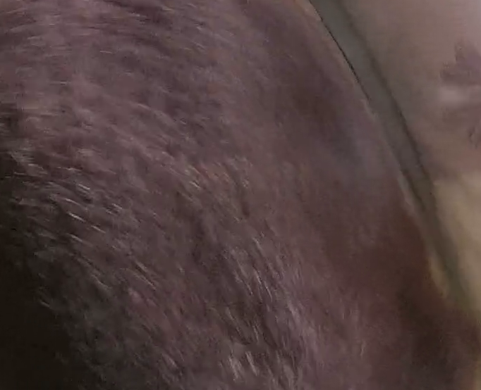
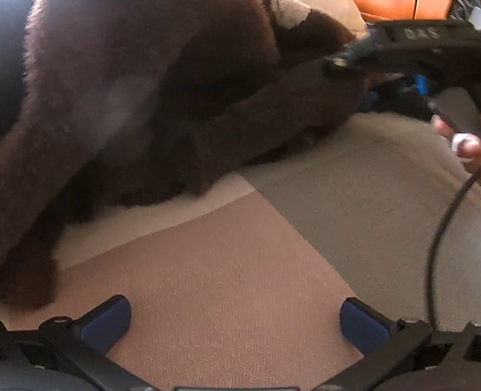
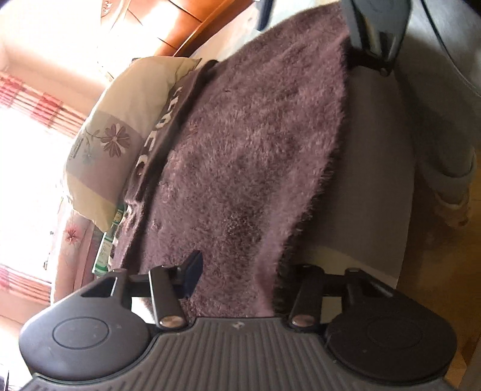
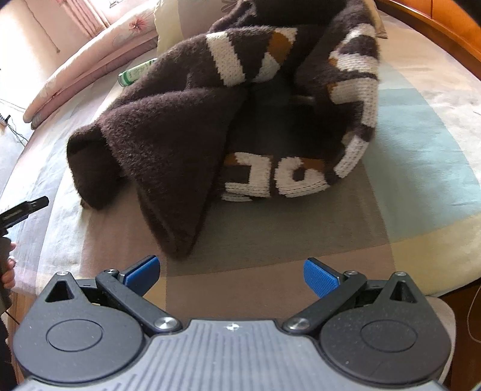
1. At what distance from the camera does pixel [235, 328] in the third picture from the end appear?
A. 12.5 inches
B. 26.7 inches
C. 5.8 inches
C
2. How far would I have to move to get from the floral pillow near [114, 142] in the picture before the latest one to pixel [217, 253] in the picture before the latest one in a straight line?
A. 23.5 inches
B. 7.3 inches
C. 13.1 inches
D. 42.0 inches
A
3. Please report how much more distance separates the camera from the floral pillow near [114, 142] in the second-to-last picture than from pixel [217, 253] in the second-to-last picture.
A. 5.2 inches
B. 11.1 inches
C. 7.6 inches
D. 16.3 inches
D
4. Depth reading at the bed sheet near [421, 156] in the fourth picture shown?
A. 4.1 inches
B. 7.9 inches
B
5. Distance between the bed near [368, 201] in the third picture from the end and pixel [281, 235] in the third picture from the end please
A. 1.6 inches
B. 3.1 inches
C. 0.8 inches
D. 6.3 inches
B
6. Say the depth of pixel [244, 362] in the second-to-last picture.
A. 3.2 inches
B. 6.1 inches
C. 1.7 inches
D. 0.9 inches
C
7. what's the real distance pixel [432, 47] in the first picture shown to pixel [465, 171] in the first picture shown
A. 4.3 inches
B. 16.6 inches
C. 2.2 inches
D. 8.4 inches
A
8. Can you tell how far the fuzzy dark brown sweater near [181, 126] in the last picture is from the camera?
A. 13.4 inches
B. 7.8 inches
B
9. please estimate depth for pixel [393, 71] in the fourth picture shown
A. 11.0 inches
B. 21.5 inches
A
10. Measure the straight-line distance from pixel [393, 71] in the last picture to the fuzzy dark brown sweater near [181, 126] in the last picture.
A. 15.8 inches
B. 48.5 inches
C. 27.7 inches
A
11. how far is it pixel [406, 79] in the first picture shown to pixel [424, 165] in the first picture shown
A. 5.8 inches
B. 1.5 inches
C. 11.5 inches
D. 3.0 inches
D
